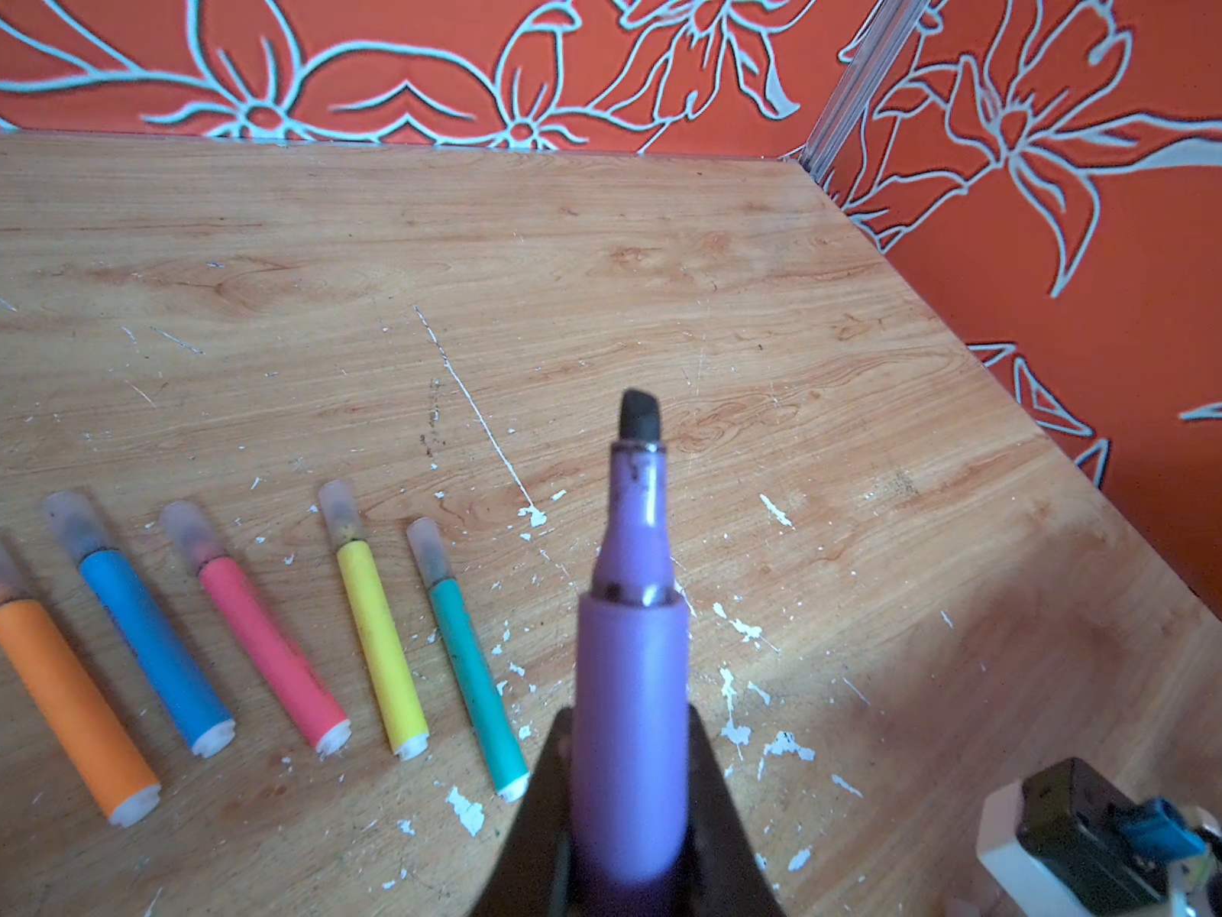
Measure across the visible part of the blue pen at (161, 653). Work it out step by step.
True span ~ 13.7 cm
Opposite edges: (59, 492), (221, 748)
Span in the image = sqrt((221 - 59)**2 + (748 - 492)**2) = 303 px
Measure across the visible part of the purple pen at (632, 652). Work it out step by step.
True span ~ 1.4 cm
Opposite edges: (577, 652), (688, 653)
Span in the image = sqrt((688 - 577)**2 + (653 - 652)**2) = 111 px
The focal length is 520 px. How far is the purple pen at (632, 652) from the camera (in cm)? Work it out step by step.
Depth = focal length * true span / span in the image = 520 * 1.4 / 111 = 6.6 cm
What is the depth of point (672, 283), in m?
0.482
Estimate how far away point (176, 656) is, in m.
0.216
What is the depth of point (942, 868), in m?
0.274
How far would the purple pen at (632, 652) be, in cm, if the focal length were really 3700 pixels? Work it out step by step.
Depth = focal length * true span / span in the image = 3700 * 1.4 / 111 = 46.7 cm
